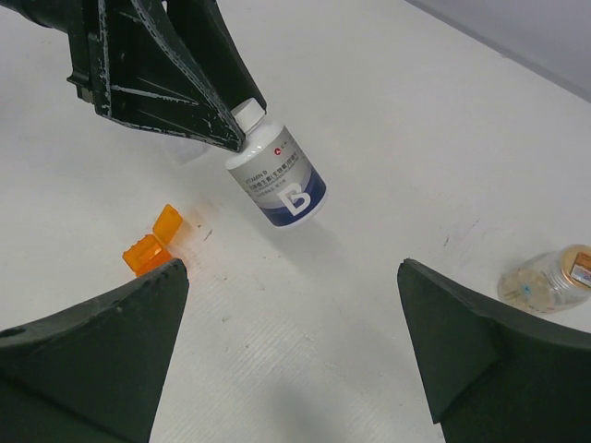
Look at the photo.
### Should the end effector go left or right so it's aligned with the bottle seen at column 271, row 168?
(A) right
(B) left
B

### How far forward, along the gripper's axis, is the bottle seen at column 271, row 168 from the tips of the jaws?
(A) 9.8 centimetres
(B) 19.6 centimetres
A

